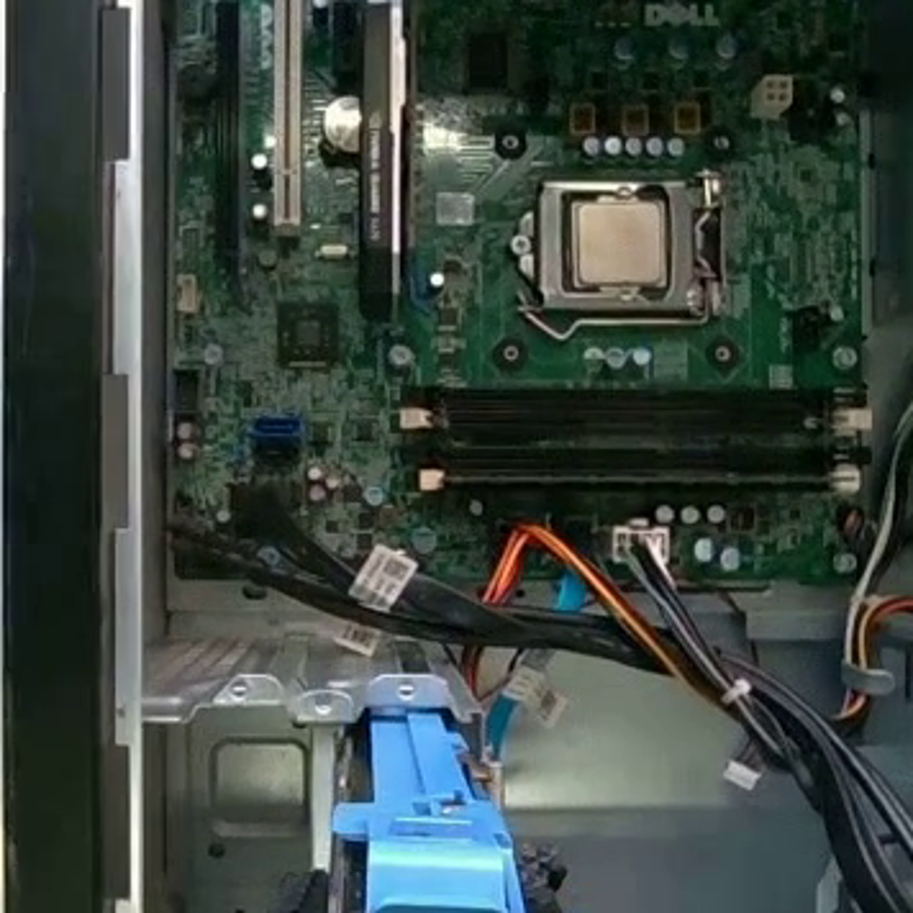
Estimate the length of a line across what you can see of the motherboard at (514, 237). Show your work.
True span ≈ 24.4 cm
Opposite edges: (170, 237), (860, 237)
Apparent span = 860 - 170 = 690 px
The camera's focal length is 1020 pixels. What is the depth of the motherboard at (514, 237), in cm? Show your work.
Distance = focal length × true span / apparent span = 1020 × 24.4 / 690 = 36.1 cm
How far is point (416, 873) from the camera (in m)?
0.12
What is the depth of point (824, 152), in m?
0.36
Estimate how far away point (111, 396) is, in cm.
20.7
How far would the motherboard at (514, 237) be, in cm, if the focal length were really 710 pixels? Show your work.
Distance = focal length × true span / apparent span = 710 × 24.4 / 690 = 25.1 cm
